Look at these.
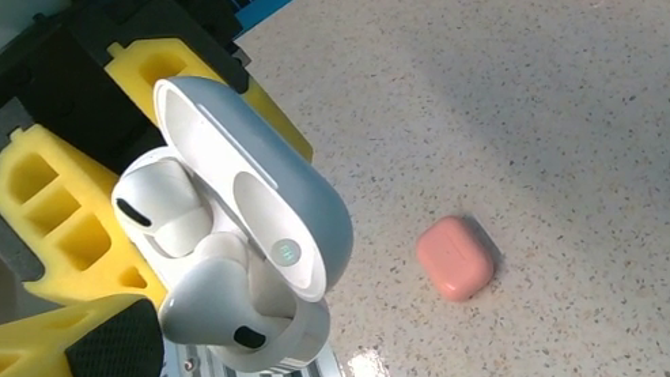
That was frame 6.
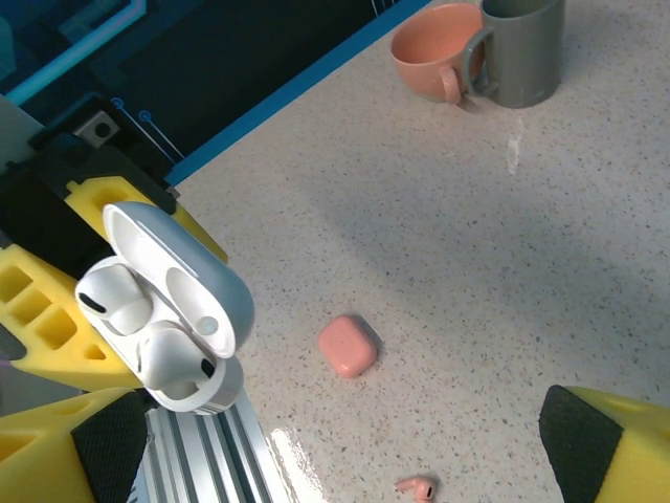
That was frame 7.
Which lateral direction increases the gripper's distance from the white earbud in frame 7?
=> right
